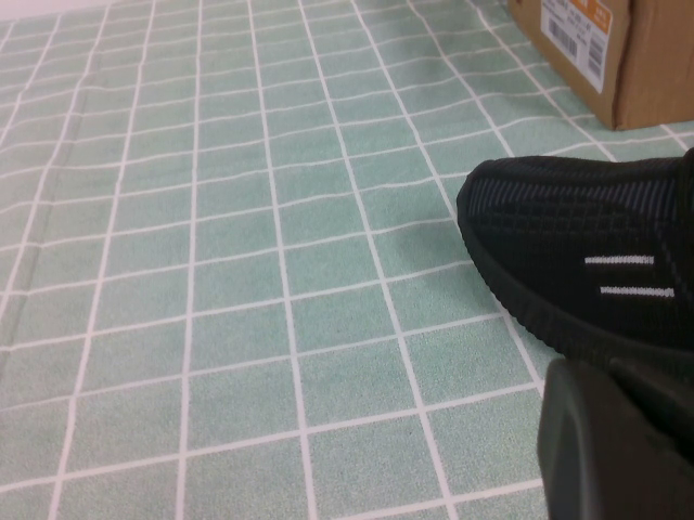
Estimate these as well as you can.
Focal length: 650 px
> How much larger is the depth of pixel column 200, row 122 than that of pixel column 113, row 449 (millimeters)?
~199 millimeters
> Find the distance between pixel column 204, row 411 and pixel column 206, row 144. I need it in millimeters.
~221 millimeters
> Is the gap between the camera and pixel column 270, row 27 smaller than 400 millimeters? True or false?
False
